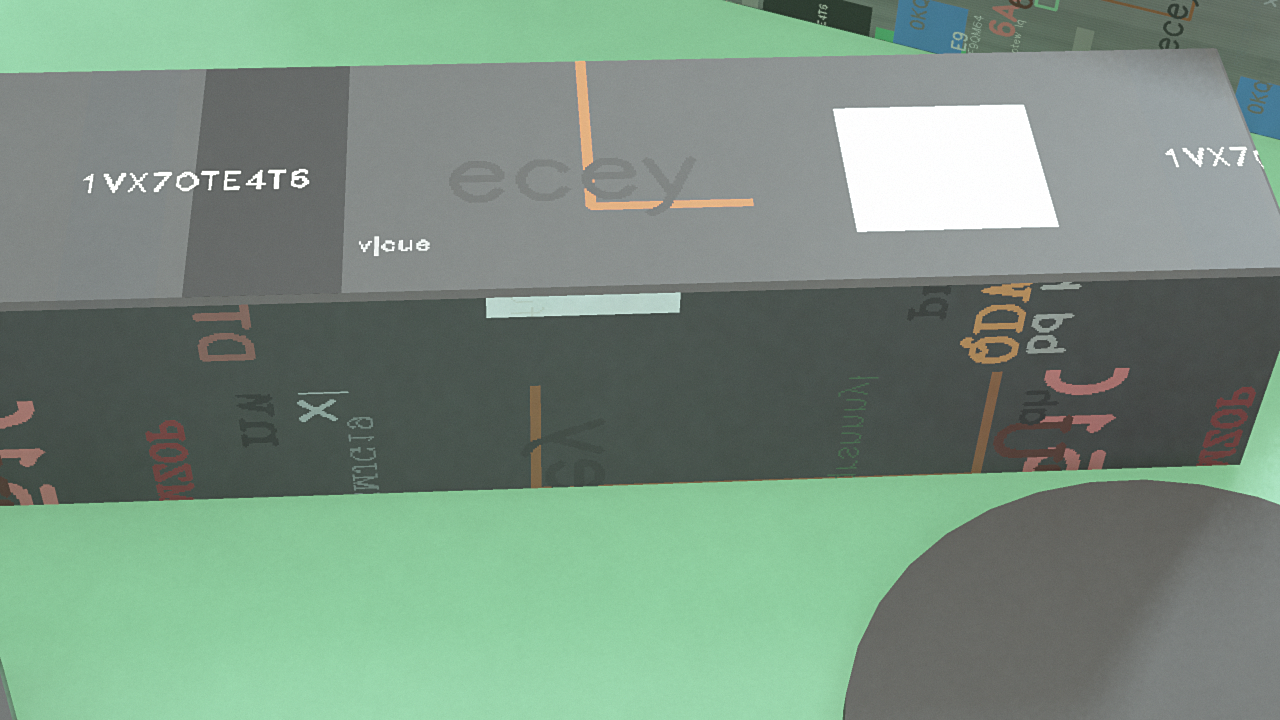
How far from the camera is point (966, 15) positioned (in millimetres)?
365

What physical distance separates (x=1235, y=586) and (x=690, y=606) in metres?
0.07

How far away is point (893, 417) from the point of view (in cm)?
29.8

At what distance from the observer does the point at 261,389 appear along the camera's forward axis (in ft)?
0.94

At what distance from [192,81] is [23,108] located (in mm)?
23

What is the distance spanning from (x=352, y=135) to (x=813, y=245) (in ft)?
0.21

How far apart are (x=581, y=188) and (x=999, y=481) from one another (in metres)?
0.07

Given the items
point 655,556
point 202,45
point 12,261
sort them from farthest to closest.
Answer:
point 202,45 → point 655,556 → point 12,261

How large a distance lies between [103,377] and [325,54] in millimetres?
104

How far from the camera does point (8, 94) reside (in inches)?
11.79

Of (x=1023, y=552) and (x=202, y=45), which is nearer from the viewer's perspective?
(x=1023, y=552)

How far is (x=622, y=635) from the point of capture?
11.34 inches

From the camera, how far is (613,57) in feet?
1.22

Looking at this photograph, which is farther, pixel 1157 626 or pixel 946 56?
pixel 946 56

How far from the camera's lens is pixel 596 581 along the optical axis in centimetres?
29.4

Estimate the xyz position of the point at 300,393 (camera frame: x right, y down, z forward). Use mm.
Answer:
(-45, 4, 287)

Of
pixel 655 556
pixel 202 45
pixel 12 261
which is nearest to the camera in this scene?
pixel 12 261

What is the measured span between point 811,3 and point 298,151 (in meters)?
0.12

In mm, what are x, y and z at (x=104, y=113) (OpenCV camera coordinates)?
(-73, -34, 297)

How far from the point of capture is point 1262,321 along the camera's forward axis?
28.9cm

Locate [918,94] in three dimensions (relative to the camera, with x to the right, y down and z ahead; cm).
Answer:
(3.9, -3.7, 30.5)

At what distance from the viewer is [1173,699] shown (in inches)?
10.97

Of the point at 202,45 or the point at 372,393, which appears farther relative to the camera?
the point at 202,45
